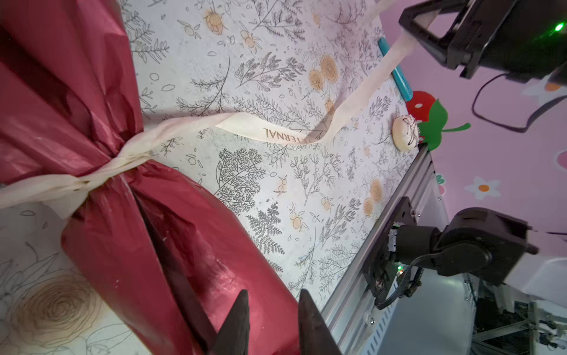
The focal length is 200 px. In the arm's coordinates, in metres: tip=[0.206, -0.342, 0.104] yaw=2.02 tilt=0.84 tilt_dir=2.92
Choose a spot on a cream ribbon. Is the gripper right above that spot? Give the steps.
Cream ribbon: at (62, 190)
Where the gripper would land: (209, 264)
Error right in the picture ≈ -0.086 m
Error up in the picture ≈ 0.049 m
Picture right, in the arm's axes = (cos(yaw), sin(yaw)) = (cos(2.02), sin(2.02)) = (-0.434, 0.901)
Picture up, in the arm's axes = (-sin(yaw), cos(yaw)) = (-0.901, -0.434)
Move = error right · picture right + error up · picture up = -0.086 · (-0.434, 0.901) + 0.049 · (-0.901, -0.434) = (-0.007, -0.099) m
New position = tip + move = (0.206, -0.342) + (-0.007, -0.099) = (0.199, -0.441) m
Length of the move = √((-0.007)² + (-0.099)²) = 0.099 m
Lined up (within 0.02 m)? 0.099 ≥ 0.02, so no
